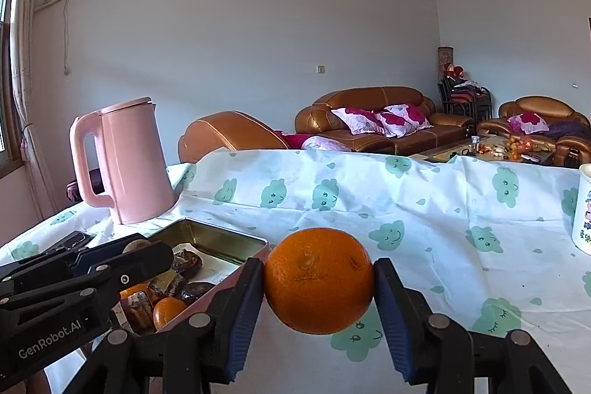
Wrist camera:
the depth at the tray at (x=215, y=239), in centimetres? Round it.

I'd say 33 centimetres.

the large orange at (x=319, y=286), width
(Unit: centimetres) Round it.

I'd put it at 4 centimetres.

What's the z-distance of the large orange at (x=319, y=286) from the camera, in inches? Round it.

I'd estimate 4 inches.

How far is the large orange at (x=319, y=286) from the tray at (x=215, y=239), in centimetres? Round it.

I get 26 centimetres.

